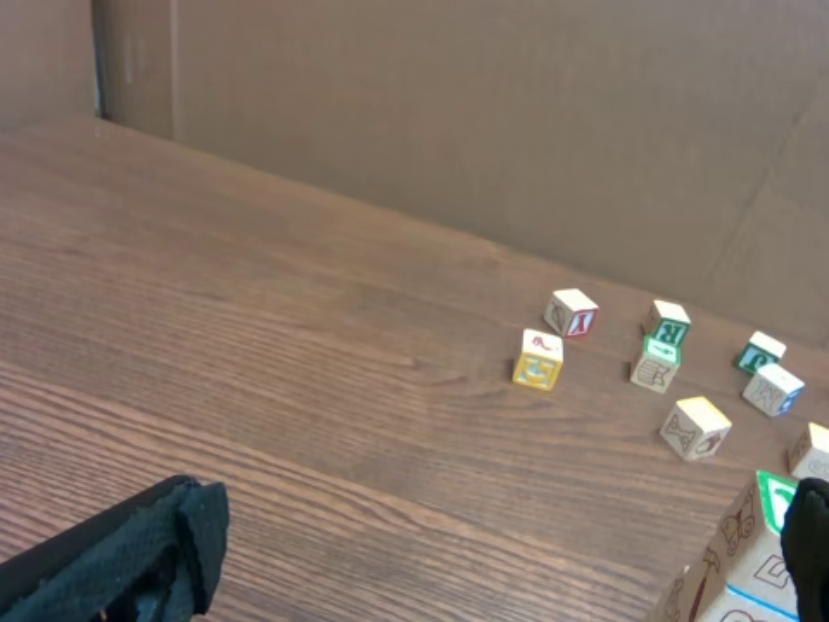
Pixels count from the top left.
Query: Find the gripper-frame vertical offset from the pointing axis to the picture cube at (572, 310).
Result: 13.5 centimeters down
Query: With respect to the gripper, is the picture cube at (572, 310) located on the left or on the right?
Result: right
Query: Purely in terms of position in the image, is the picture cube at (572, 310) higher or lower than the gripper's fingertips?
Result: Higher
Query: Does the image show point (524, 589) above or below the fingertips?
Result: Below
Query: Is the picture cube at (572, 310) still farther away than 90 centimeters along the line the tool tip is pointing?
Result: No
